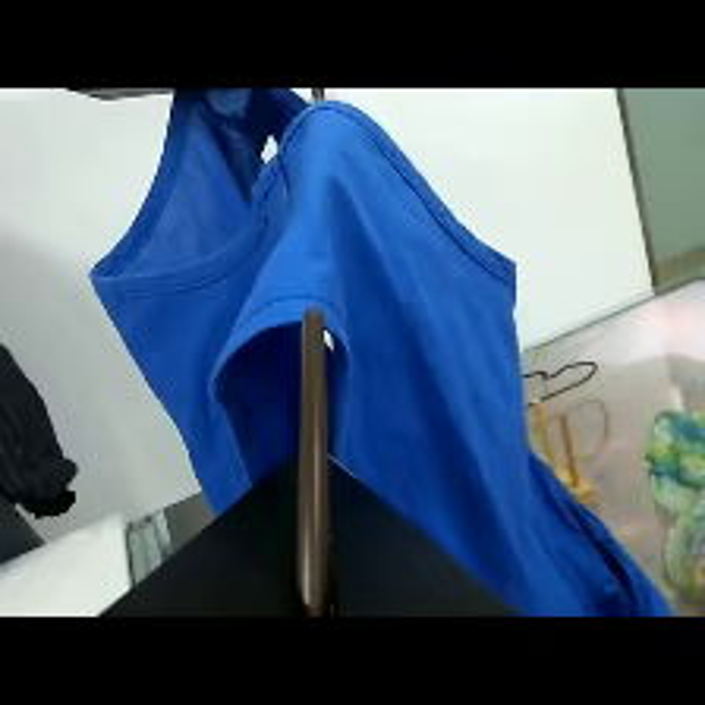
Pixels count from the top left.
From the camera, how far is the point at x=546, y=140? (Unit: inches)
41.6 inches
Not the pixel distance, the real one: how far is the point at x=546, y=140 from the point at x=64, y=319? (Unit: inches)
29.4 inches
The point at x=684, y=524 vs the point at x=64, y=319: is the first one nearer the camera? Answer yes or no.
yes
